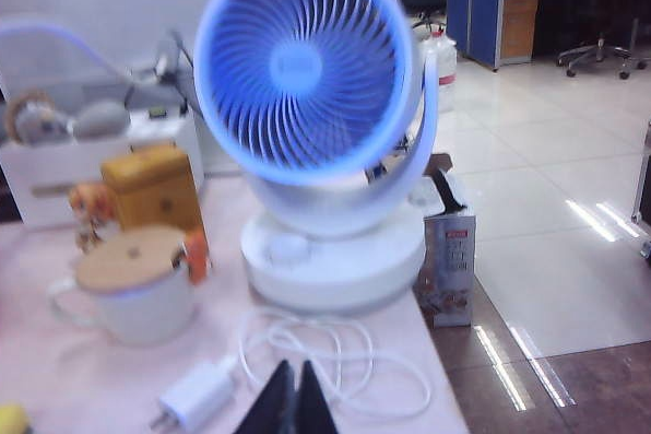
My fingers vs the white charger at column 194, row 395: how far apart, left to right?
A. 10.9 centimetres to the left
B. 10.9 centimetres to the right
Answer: A. 10.9 centimetres to the left
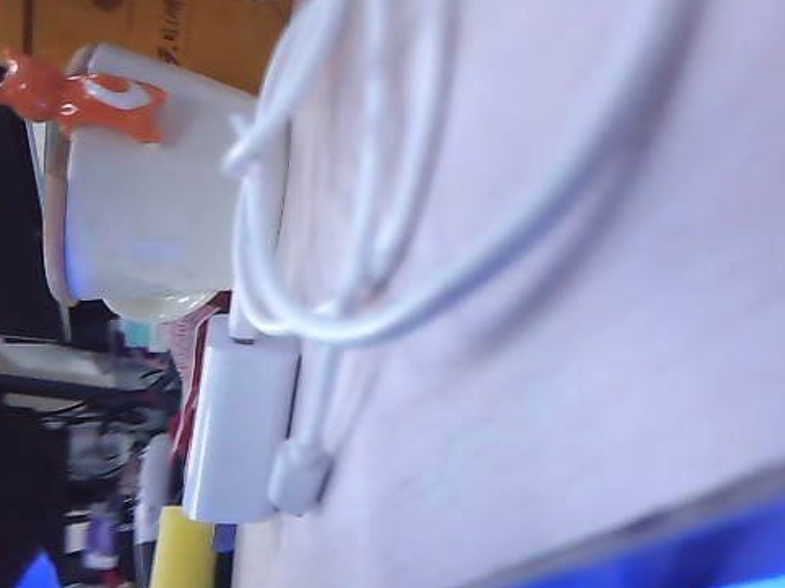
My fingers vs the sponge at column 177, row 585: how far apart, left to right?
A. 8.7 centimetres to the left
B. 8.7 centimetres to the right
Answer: A. 8.7 centimetres to the left
